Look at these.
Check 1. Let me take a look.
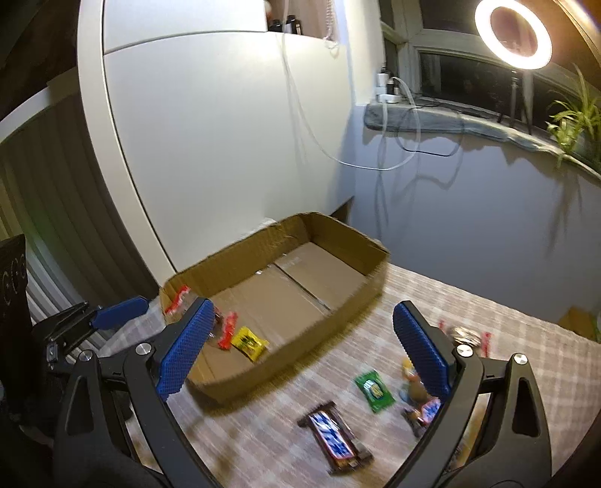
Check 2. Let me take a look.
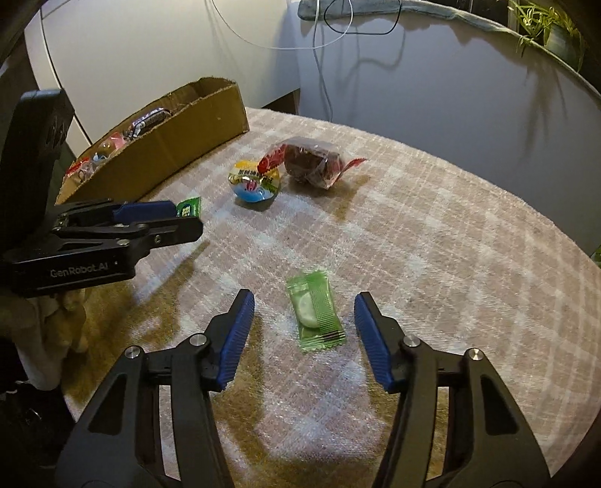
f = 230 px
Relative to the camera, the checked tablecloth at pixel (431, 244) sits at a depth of 0.142 m.
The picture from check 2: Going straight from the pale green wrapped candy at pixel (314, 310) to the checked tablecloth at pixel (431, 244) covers 0.091 m.
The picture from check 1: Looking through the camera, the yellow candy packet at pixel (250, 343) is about 0.238 m away.
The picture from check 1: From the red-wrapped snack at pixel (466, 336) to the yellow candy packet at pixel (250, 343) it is 0.240 m.
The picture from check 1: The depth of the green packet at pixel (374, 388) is 0.191 m.
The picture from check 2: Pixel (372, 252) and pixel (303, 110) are 0.763 m apart.
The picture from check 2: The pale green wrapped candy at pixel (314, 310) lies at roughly 0.125 m from the camera.
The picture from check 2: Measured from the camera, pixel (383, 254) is 0.144 m away.
